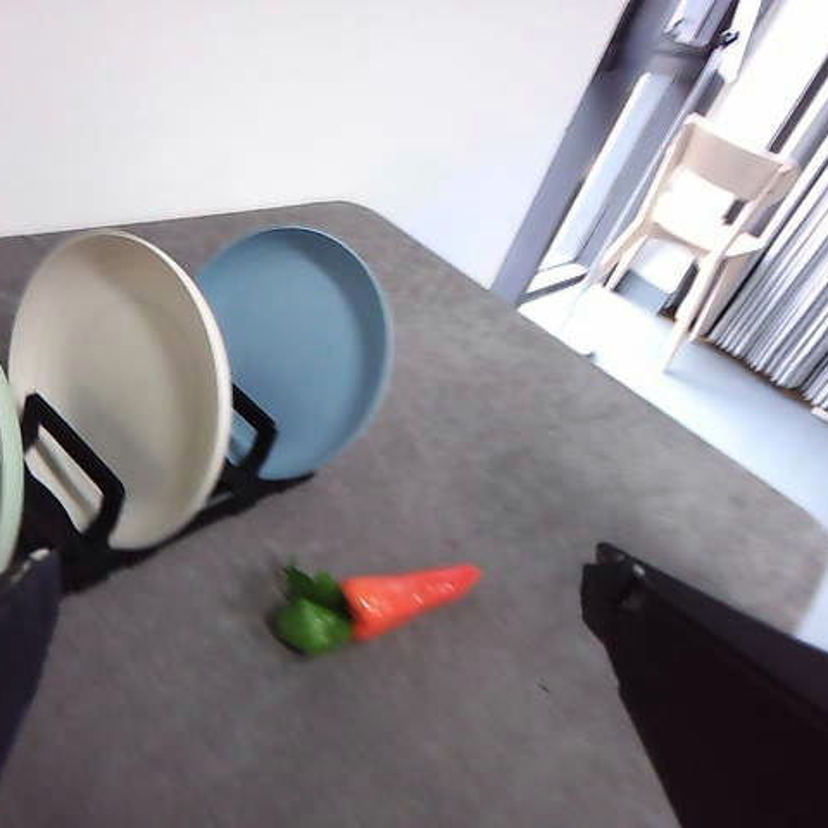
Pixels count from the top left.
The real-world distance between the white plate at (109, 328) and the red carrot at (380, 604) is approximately 259mm.
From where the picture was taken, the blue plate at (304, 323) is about 621mm away.
